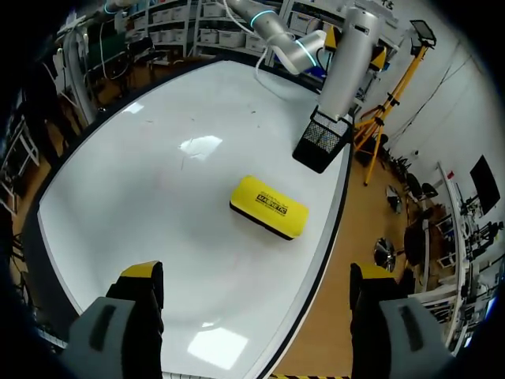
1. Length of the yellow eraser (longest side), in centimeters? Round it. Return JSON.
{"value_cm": 11}
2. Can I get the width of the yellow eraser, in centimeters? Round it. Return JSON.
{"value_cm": 5}
